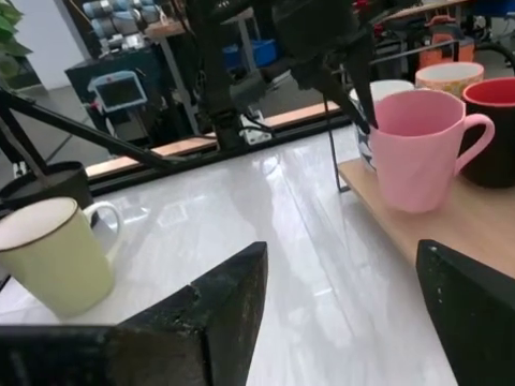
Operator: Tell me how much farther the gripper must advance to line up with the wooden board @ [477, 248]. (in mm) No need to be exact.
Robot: Approximately 199 millimetres.
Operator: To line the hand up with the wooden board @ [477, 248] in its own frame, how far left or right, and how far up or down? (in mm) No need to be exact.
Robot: It's 153 millimetres to the right and 110 millimetres down in the gripper's frame.
